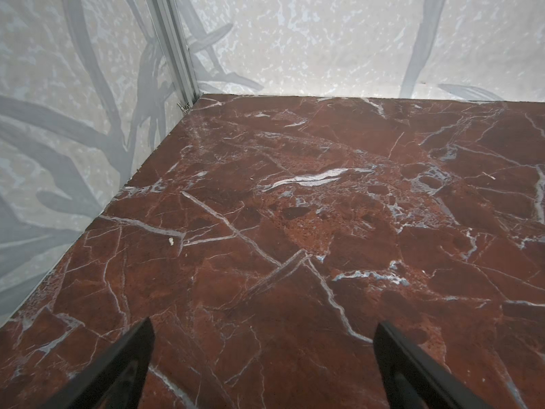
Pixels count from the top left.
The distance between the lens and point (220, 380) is 5.7 in.
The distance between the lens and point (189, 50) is 16.0 in.
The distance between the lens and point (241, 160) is 11.2 in.
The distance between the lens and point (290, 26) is 14.0 in.
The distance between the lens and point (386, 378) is 3.5 in.
